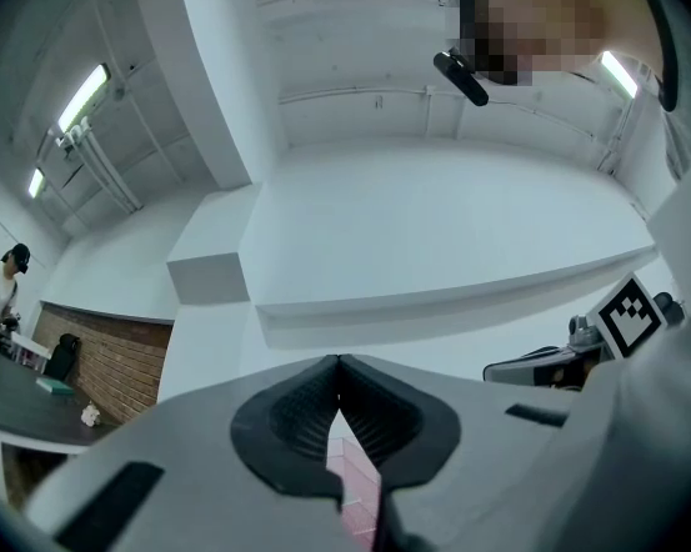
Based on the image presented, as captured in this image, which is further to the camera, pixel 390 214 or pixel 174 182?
pixel 174 182

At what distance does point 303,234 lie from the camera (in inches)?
35.76

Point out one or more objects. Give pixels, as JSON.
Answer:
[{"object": "pink organizer", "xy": [357, 501]}]

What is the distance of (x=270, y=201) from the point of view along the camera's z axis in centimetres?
95.5

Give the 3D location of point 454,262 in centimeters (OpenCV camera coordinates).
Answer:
(47.1, -5.2, 76.1)

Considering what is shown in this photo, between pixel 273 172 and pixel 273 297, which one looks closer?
pixel 273 297

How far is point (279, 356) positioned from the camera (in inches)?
29.58

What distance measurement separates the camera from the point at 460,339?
0.722 metres

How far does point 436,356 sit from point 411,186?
3.101 feet

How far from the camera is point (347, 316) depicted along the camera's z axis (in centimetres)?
82.4

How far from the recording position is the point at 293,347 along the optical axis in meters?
0.770

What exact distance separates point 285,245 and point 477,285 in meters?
0.881

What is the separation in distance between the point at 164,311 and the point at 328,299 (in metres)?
0.906

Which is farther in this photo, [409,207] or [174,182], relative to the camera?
[174,182]

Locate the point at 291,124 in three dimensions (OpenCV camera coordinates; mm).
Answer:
(-476, -1381, 1370)

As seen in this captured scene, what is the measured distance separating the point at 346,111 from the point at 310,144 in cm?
45.8

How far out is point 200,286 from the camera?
679mm

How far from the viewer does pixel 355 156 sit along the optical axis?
1326mm
